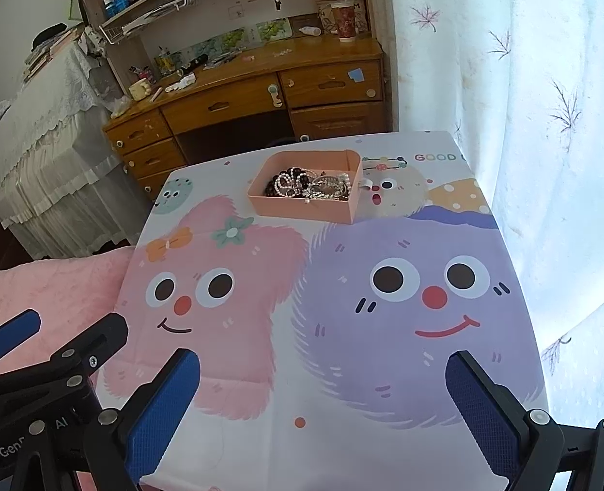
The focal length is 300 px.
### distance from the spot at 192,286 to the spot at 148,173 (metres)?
Just about 1.107 m.

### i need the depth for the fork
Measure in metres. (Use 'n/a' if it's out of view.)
n/a

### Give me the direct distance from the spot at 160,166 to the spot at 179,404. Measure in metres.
Best guess: 1.410 m.

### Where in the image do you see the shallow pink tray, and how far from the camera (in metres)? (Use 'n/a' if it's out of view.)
305,211, 0.474 m

